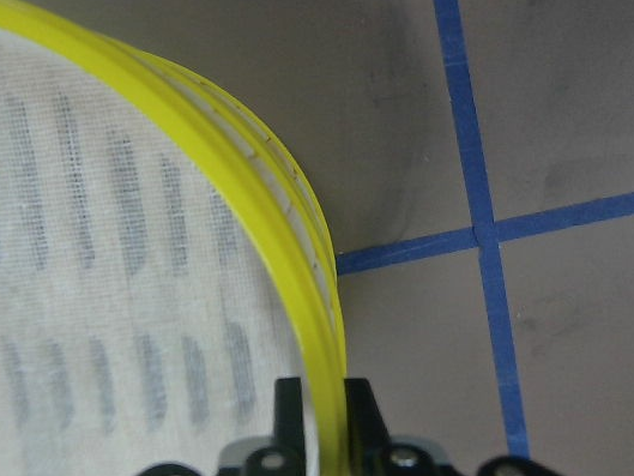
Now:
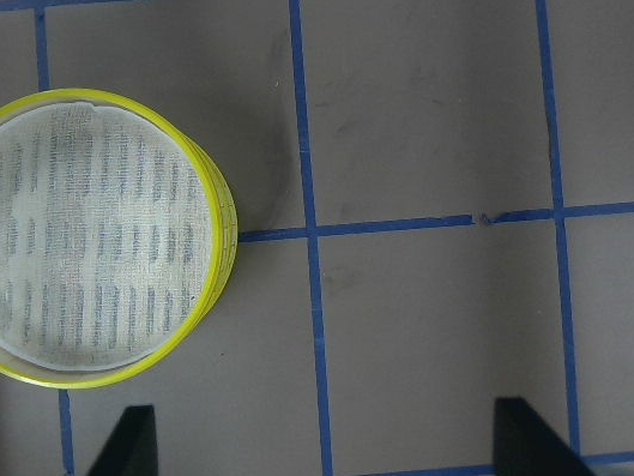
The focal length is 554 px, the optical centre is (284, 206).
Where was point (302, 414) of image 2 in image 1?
out of view
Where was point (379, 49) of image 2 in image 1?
out of view
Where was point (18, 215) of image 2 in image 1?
out of view
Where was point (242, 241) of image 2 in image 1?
[345, 273]
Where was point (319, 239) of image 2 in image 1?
[503, 247]
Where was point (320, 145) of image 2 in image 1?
[490, 45]
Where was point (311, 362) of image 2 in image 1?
out of view
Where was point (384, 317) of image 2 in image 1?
out of view
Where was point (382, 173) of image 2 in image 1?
[632, 87]
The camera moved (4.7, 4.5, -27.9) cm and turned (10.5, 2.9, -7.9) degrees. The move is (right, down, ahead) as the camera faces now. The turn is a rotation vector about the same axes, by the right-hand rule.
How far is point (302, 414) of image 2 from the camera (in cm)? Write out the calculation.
Same point in image 1: out of view, so can't triangulate
Depth by eye ≈ 52.4 cm
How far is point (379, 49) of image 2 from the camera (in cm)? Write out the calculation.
Same point in image 1: out of view, so can't triangulate
Depth by eye ≈ 52.9 cm
